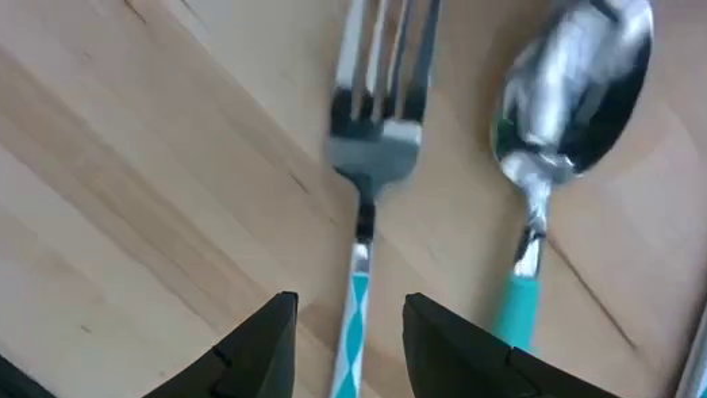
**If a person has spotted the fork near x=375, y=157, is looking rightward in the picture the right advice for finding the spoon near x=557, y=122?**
Yes.

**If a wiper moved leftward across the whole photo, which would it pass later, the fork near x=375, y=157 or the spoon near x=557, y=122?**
The fork.

